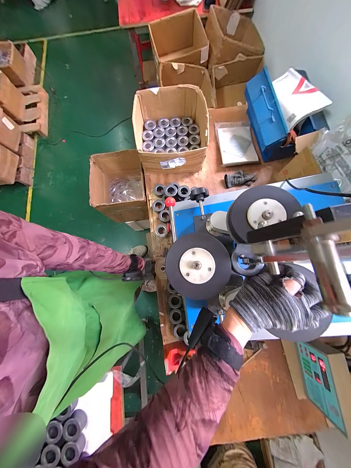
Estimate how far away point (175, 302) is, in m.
0.642
